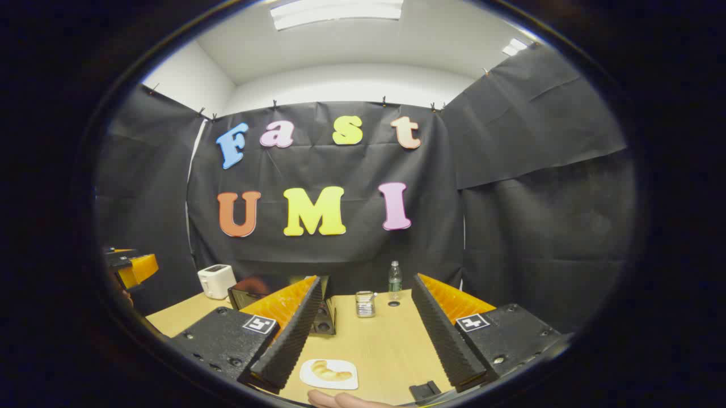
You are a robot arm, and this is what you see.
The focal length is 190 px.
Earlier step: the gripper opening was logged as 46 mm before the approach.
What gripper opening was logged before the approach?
46 mm

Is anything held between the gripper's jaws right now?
No, the jaws are open and empty

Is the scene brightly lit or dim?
Brightly lit

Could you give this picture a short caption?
Robot gripper view of a tabletop workspace

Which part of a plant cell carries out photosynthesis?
The chloroplast

does the spot at (405, 245) sit further than 500 mm away from the lens
Yes.

